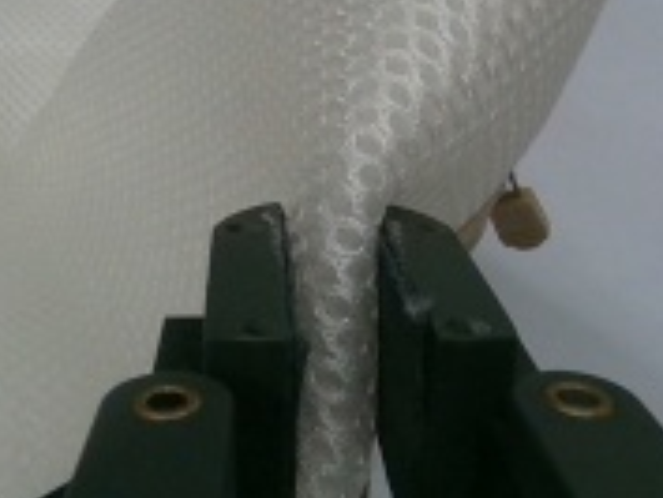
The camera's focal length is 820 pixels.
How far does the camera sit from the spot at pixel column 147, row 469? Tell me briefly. Roughly 6.2 cm from the viewpoint.
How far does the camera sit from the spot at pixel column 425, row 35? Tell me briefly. Roughly 10.8 cm from the viewpoint.
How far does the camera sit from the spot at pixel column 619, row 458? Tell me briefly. Roughly 6.5 cm from the viewpoint.
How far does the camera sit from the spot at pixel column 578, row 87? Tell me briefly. Roughly 26.3 cm from the viewpoint.
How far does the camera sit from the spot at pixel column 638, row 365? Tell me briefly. Roughly 21.1 cm from the viewpoint.
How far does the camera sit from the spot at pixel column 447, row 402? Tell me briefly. Roughly 7.5 cm from the viewpoint.
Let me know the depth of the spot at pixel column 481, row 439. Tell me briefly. Roughly 7.6 cm from the viewpoint.
